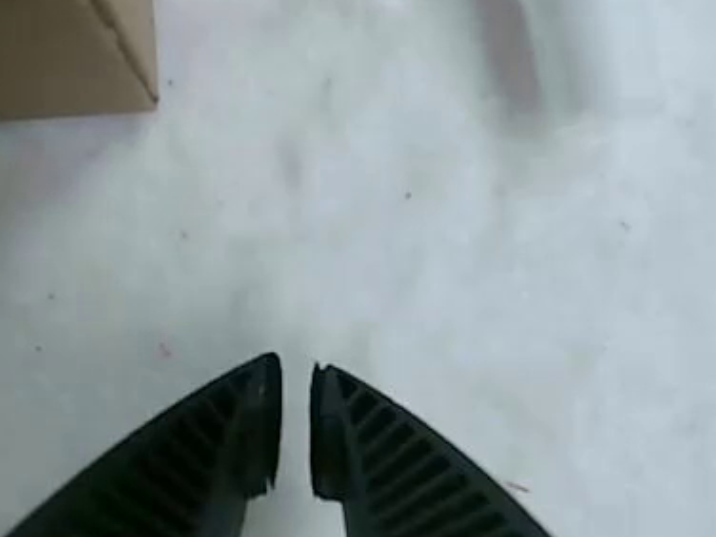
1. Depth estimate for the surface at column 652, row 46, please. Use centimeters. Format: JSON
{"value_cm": 13}
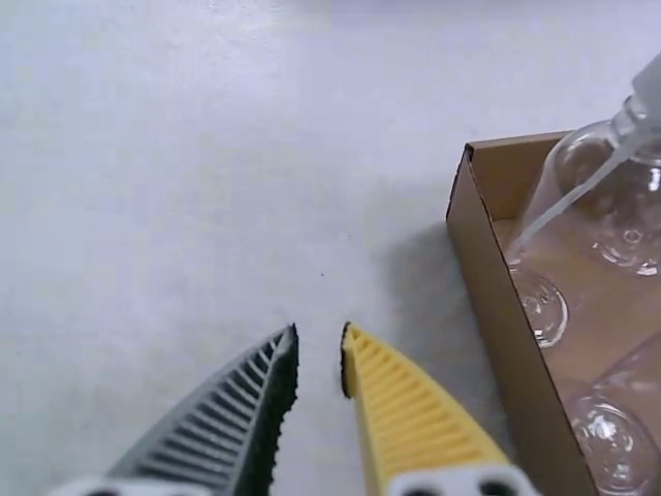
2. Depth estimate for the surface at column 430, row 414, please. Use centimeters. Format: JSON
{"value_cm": 10}
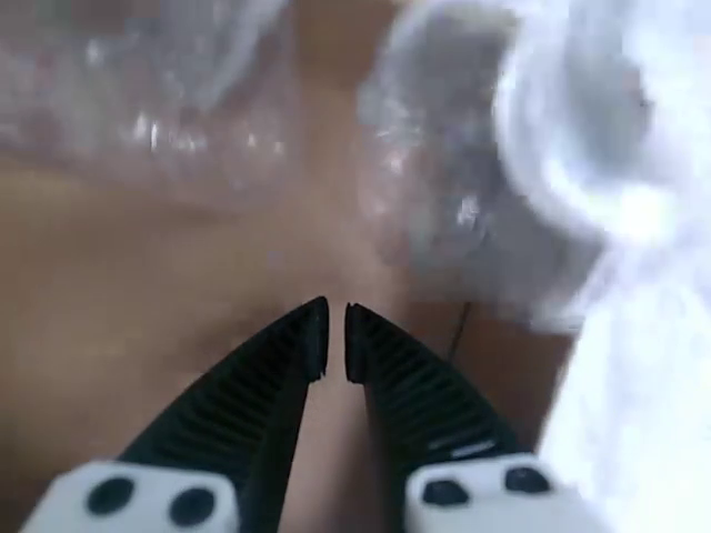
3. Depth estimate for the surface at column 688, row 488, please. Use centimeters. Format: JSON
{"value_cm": 15}
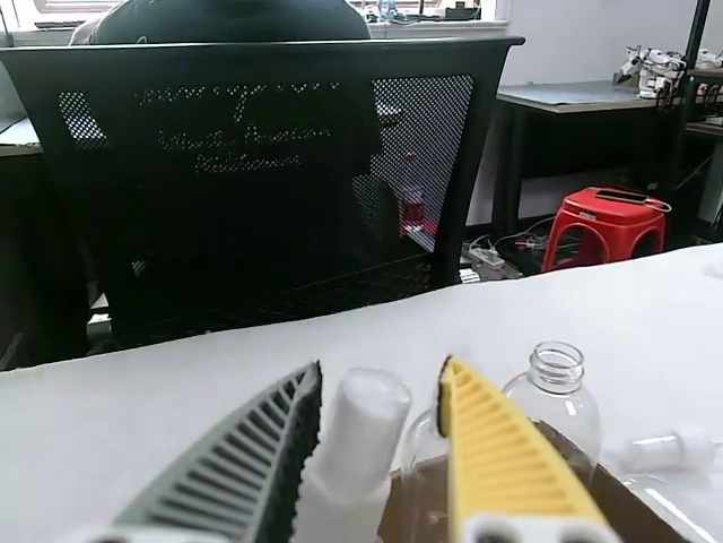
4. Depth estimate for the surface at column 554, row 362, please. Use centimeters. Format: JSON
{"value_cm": 19}
